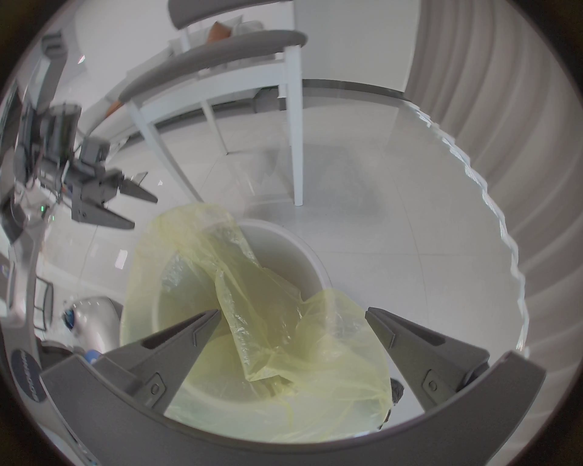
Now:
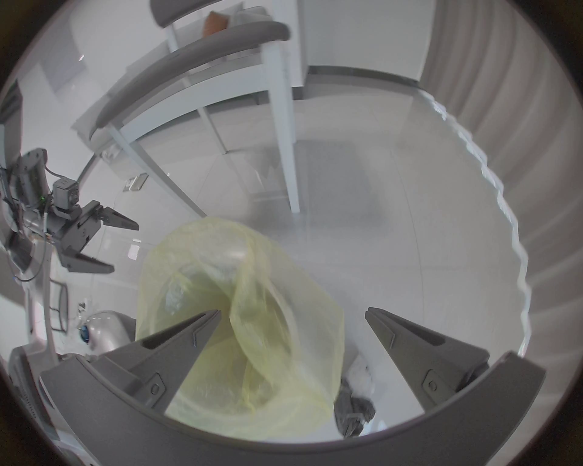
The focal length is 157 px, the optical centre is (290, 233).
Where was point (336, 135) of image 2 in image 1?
[331, 140]
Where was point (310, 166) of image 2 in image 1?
[309, 166]
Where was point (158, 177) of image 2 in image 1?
[169, 162]
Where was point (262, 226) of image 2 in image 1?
[265, 218]
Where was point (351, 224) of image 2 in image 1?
[349, 215]
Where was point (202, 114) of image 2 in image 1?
[208, 116]
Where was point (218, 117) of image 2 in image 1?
[220, 122]
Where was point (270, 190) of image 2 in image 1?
[272, 186]
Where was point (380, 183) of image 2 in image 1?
[374, 181]
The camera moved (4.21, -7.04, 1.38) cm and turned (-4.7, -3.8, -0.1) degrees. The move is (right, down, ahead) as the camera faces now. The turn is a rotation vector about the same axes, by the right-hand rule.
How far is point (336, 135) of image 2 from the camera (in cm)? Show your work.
Match in image 1: (331, 140)
Lens distortion: too large to triangulate
Depth ≈ 64.7 cm
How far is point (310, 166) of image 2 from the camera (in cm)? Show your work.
Match in image 1: (309, 166)
Lens distortion: small
Corrected for the turn = (309, 166) rotated by (4.7, 3.8, 0.1) degrees = (321, 149)
Shift in y = 149 − 166 = -17 px
Pixels from centre = 149 − 233 = -84 px
Depth = (focal length × move down − pixels from centre × move ahead) / shift = (157 × (-7.04) − (-84) × 1.38) / (-17) = (-1105.28 − (-115.92)) / (-17) = -989.36 / (-17) = 58.2 cm
